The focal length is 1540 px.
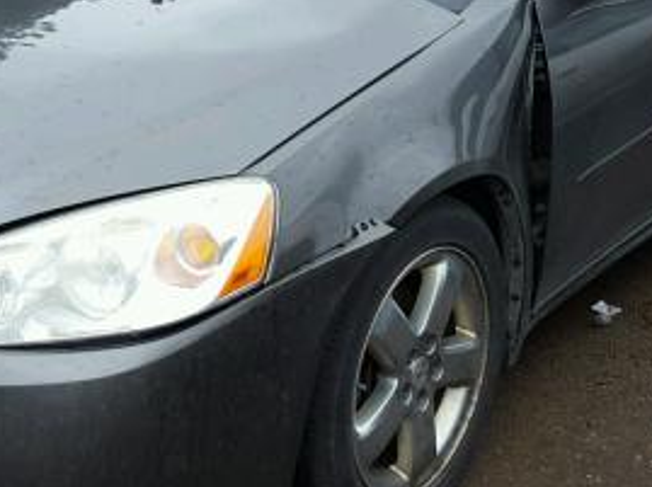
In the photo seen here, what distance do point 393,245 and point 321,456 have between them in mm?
413

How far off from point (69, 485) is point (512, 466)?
4.37 feet

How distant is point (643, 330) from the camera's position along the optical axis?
4.27 metres

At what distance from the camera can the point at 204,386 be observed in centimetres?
257

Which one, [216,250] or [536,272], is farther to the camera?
[536,272]

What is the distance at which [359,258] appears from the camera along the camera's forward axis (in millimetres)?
2803

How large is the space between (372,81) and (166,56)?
1.33ft

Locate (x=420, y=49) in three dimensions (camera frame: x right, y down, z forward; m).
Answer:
(0.19, -0.39, 3.11)

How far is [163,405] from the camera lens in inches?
99.5

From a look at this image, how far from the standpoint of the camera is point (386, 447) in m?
3.12

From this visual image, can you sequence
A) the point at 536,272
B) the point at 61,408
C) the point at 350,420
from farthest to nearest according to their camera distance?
the point at 536,272
the point at 350,420
the point at 61,408

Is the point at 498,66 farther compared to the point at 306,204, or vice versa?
the point at 498,66

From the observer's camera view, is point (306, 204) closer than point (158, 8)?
Yes

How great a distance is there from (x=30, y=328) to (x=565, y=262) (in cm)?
159

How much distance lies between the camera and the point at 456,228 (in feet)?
10.2

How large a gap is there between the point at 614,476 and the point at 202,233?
1356 millimetres

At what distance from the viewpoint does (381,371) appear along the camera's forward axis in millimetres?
3027

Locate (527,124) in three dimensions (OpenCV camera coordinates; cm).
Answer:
(43, -26, 334)

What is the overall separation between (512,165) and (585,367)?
939mm

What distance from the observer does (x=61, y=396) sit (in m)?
2.45

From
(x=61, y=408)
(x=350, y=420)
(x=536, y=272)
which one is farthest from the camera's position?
(x=536, y=272)

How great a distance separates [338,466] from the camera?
2.90 metres

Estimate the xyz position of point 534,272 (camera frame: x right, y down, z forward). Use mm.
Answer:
(471, 65, 3541)
